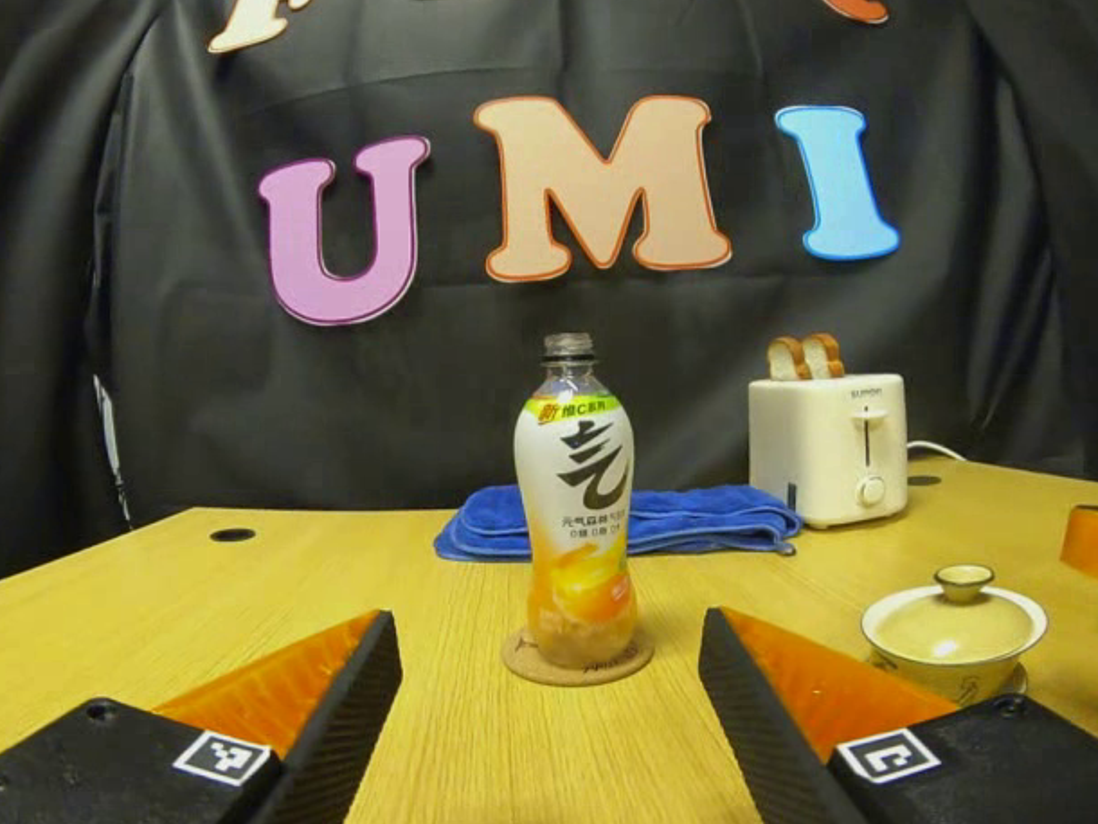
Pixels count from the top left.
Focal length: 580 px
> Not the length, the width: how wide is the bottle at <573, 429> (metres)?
0.052 metres
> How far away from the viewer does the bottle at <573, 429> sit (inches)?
10.5 inches
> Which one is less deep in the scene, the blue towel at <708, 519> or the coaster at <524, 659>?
The coaster
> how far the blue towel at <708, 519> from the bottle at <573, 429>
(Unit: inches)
11.6 inches
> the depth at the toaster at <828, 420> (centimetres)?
49.6 centimetres
